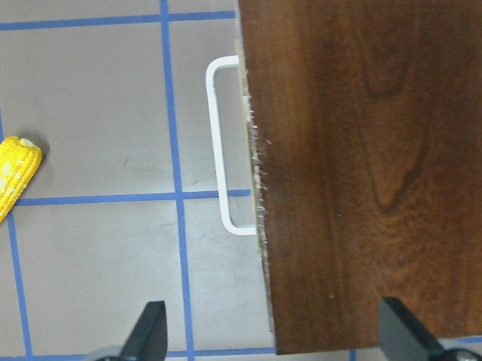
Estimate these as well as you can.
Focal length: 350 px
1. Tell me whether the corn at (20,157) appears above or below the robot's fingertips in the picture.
Above.
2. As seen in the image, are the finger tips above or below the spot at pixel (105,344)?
Above.
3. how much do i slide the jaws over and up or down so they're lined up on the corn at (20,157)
0.300 metres left, then 0.056 metres up.
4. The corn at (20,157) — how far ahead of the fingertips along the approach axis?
0.293 metres.
